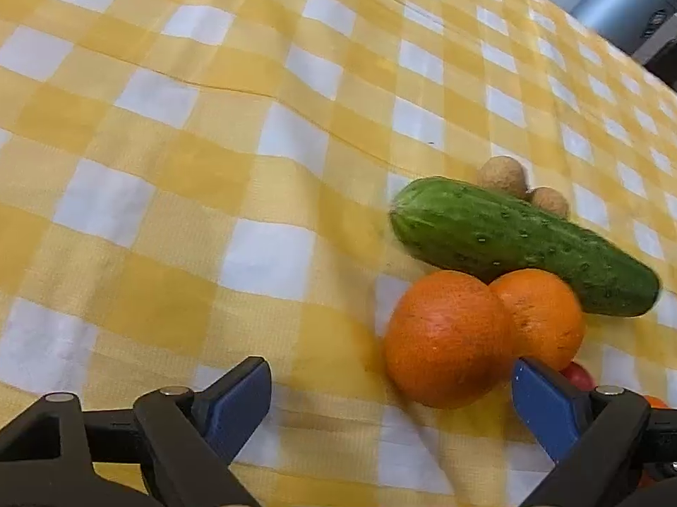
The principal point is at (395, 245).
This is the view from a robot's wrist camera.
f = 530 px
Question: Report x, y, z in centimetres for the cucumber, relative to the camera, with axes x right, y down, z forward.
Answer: (2.5, -0.6, 19.2)

